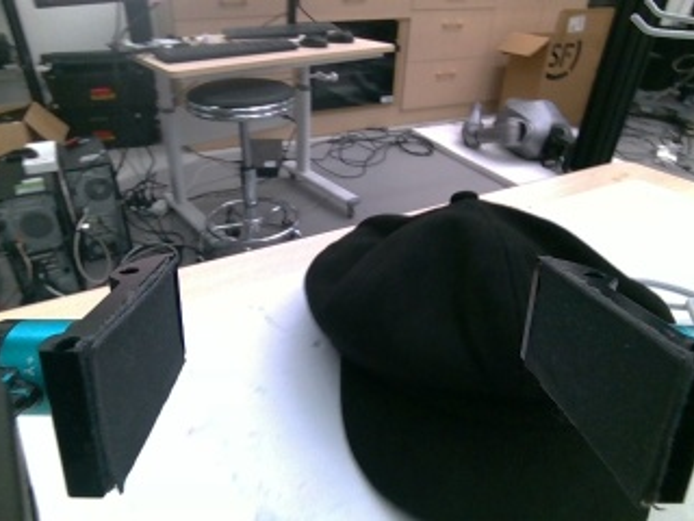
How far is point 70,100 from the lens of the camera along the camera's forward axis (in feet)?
7.410

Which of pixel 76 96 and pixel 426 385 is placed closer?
pixel 426 385

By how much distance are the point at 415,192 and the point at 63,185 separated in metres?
1.393

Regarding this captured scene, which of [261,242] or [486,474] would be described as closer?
[486,474]

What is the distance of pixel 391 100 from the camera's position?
9.382 ft

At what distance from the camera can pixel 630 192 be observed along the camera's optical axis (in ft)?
1.994

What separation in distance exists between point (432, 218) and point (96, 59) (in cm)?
254.5

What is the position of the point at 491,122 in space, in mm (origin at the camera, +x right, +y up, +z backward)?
(779, 751, -2633)

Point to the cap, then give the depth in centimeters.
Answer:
(467,326), 24.8 centimeters

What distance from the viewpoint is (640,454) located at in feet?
0.241

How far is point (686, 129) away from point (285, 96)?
2.969 meters

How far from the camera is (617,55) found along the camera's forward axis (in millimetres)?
1376

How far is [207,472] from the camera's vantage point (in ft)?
0.834

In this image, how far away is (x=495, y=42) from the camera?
2.985 meters

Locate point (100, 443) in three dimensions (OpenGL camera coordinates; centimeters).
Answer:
(-3.7, -2.8, -6.7)

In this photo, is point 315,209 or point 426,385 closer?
point 426,385

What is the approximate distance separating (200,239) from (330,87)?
1.512 metres

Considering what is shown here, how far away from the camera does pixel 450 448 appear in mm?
260
